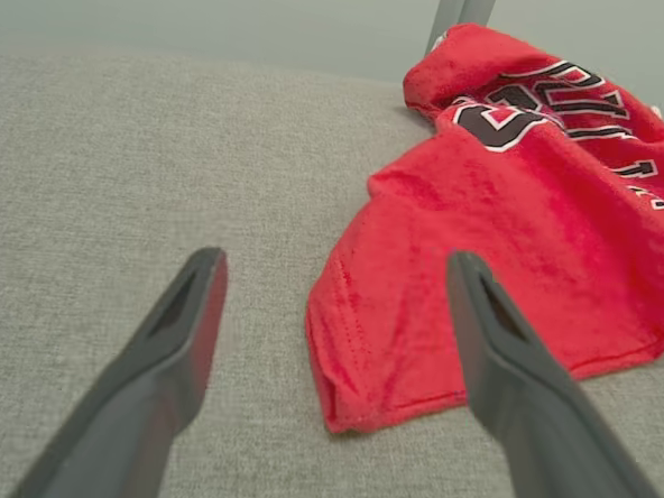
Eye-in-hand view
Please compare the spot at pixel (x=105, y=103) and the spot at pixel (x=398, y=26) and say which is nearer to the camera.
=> spot at pixel (x=105, y=103)
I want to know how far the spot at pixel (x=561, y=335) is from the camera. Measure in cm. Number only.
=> 22.1
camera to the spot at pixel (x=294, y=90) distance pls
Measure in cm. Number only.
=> 38.0
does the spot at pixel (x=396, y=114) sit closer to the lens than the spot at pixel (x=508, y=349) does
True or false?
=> False.
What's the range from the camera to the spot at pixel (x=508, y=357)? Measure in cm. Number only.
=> 8.1
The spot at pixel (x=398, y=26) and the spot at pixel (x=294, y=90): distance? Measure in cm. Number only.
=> 37.9
